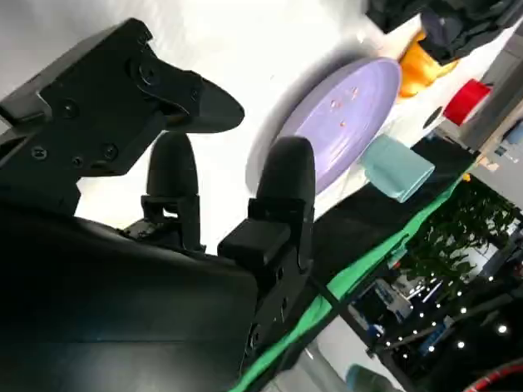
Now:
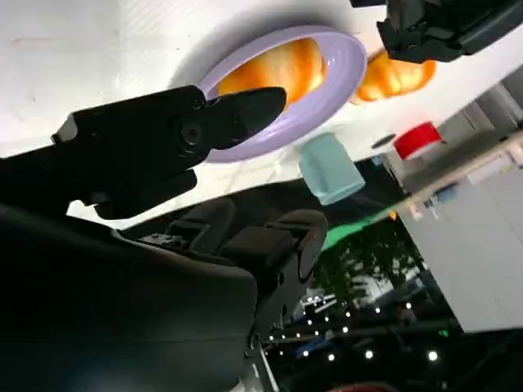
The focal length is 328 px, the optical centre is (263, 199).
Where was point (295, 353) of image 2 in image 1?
[420, 351]
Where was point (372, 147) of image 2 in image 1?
[424, 127]
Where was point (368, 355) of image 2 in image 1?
[502, 330]
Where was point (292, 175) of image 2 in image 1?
[359, 184]
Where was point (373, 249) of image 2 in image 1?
[459, 217]
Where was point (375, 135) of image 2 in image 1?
[423, 117]
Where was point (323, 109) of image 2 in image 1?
[373, 121]
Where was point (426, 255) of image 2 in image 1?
[522, 204]
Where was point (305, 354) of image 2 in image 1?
[431, 349]
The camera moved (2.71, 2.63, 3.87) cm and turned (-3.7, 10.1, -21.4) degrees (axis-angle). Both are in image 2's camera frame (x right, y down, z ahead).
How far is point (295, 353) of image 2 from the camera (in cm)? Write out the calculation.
Same point in image 1: (420, 351)
Lens distortion: small
Corrected for the turn = (420, 351) rotated by (3.7, -10.1, 21.4) degrees = (296, 352)
Disparity in x = 296 - 295 = 1 px, too small to triangulate
Depth ≈ 550.6 cm
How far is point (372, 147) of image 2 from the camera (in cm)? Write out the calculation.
Same point in image 1: (424, 127)
Lens distortion: small
Corrected for the turn = (424, 127) rotated by (3.7, -10.1, 21.4) degrees = (377, 161)
Disparity in y = 161 - 147 = 14 px
Pixels from centre = 161 - 199 = -38 px
Depth = (focal length * move down - pixels from centre * move ahead) / disparity = (328 * 2.63 - (-38) * 3.87) / 14 = (862.64 - (-147.06)) / 14 = 1009.7 / 14 = 72.1 cm
